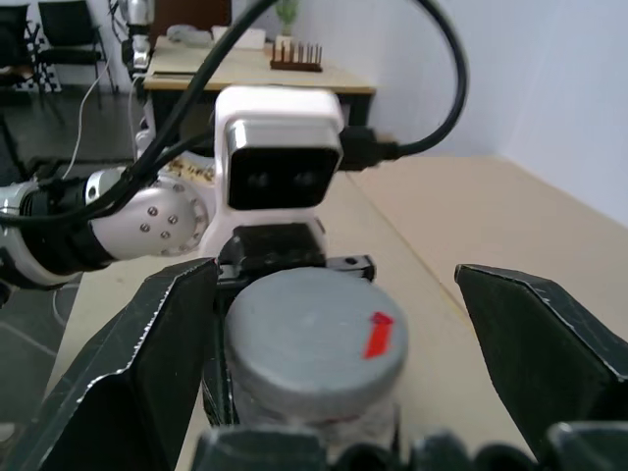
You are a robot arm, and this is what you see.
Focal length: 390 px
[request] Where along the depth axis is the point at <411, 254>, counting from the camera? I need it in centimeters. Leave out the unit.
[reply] 51.8
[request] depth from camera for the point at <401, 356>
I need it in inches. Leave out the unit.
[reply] 3.7
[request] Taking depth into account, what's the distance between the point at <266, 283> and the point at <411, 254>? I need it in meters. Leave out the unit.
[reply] 0.428
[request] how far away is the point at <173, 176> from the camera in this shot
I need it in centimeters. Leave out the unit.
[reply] 23.9
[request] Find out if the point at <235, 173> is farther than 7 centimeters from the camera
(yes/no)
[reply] Yes
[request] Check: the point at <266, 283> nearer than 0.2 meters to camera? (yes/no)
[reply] Yes
